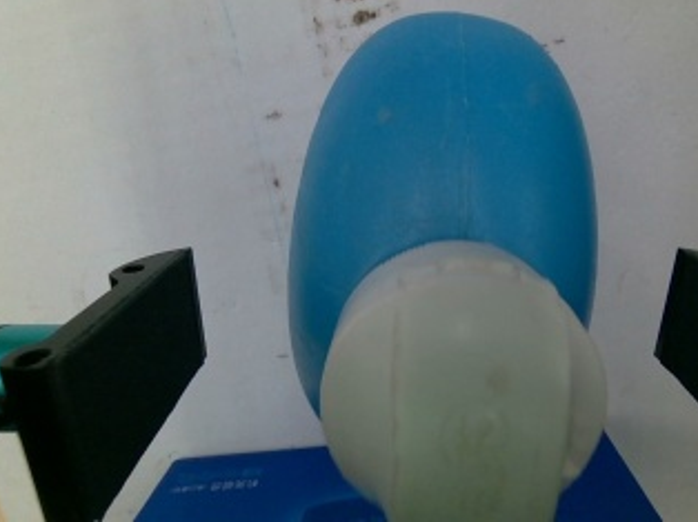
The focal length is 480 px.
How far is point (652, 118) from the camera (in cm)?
22.5
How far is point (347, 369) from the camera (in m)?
0.05
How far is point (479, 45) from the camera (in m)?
0.08
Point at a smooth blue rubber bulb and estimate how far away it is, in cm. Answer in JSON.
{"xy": [447, 161], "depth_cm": 6.7}
